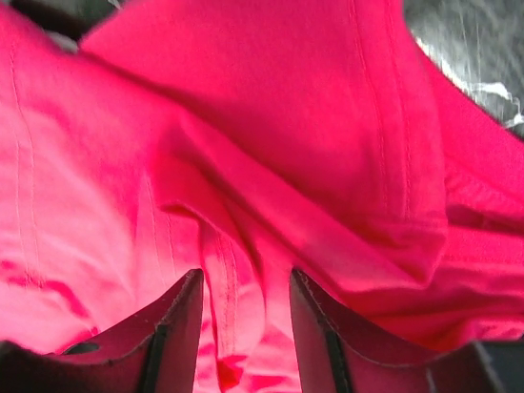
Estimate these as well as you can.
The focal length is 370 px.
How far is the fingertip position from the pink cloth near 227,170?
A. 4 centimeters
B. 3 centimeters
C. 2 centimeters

A.

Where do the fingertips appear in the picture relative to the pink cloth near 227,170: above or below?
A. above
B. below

B.

